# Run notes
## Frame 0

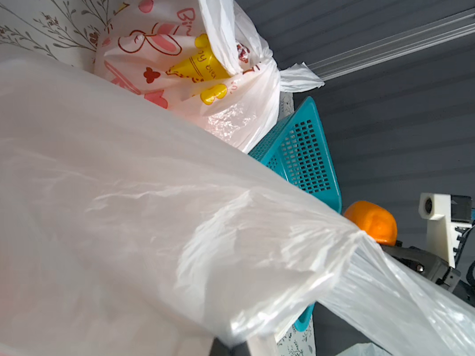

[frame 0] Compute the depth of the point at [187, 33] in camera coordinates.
roughly 31.2 cm
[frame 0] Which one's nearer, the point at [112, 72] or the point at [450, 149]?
the point at [112, 72]
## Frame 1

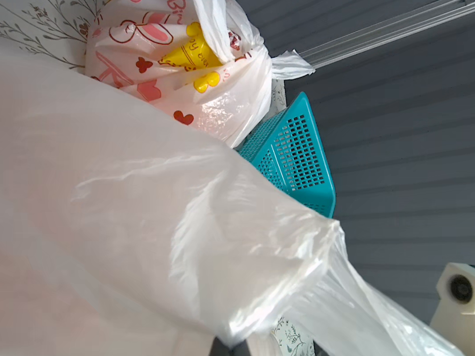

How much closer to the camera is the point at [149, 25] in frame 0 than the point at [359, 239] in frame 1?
43.0 cm
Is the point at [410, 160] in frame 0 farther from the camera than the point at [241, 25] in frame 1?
yes
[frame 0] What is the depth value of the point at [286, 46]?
roughly 70.0 cm
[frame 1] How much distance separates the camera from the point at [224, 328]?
roughly 9.0 cm
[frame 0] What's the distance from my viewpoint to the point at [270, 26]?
roughly 62.1 cm
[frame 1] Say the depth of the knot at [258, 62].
roughly 32.0 cm
